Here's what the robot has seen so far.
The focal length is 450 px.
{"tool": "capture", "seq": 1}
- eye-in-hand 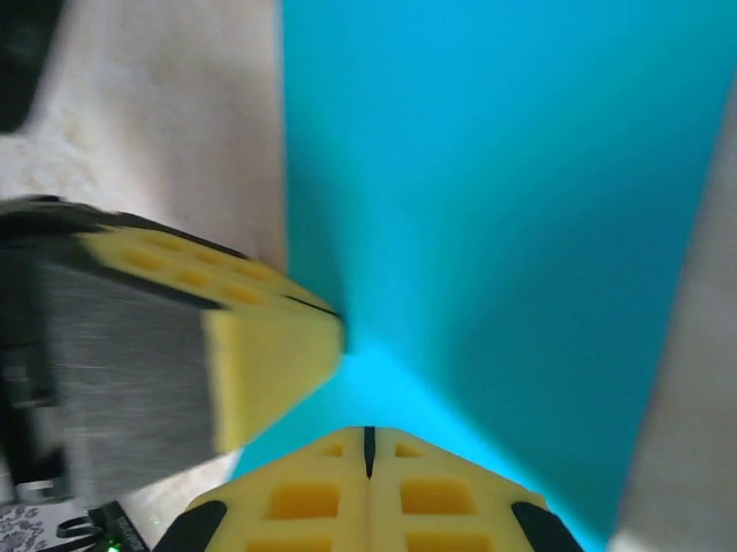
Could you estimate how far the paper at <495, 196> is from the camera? 3.4 inches
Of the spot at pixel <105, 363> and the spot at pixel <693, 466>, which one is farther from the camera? The spot at pixel <105, 363>
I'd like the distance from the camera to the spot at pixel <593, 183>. 2.9 inches
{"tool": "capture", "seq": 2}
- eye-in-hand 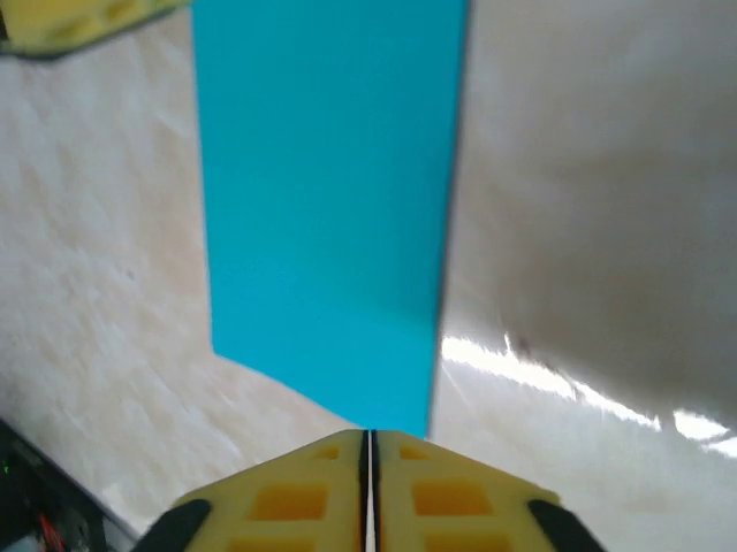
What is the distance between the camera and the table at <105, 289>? 8.9 inches
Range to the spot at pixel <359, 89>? 4.7 inches
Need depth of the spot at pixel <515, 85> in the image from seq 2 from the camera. 3.9 inches
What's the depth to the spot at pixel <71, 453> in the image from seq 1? 4.0 inches
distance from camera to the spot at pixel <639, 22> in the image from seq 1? 2.5 inches
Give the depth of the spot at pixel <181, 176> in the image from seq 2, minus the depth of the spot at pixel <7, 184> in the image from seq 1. -9.7 inches
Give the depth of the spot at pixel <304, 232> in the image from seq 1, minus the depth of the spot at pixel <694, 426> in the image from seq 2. 1.3 inches
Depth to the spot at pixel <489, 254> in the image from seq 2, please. 4.4 inches
